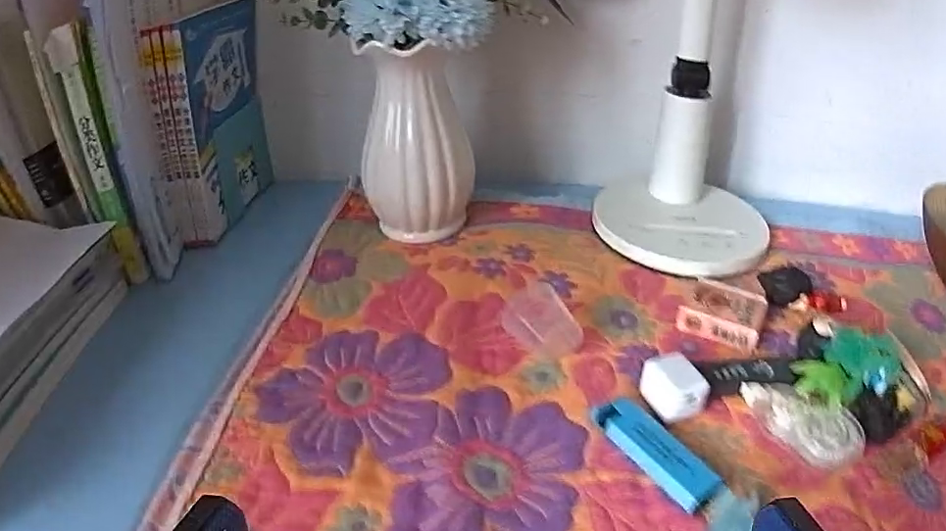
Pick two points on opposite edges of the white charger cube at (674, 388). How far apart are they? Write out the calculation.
Real size ≈ 4.0 cm
Edge pixels: (649, 359), (695, 414)
Apparent size = √((695 - 649)² + (414 - 359)²) = 72 px
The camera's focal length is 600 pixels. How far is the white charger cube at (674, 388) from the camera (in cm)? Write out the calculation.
Depth = focal length × real size / apparent size = 600 × 4.0 / 72 = 33.3 cm
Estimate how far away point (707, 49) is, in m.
0.43
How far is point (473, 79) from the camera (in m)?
0.54
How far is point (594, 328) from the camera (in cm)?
39.2
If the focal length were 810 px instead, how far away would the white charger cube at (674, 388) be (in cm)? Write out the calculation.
Depth = focal length × real size / apparent size = 810 × 4.0 / 72 = 45.0 cm
